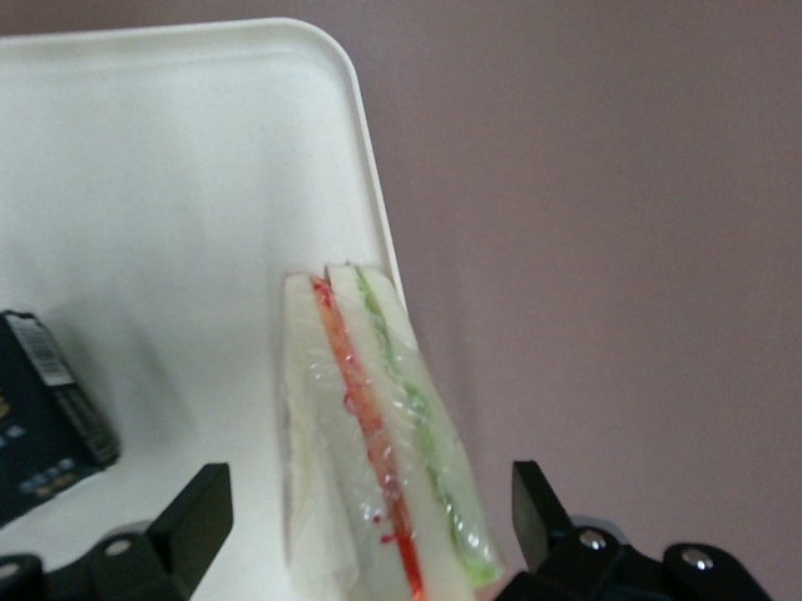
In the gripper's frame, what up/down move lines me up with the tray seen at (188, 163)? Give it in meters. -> 0.108 meters up
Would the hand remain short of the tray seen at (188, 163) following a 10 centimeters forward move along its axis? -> no
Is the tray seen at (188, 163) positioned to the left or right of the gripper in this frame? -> left
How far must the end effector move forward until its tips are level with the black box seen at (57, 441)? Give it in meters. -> approx. 0.025 meters
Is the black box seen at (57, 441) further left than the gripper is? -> yes
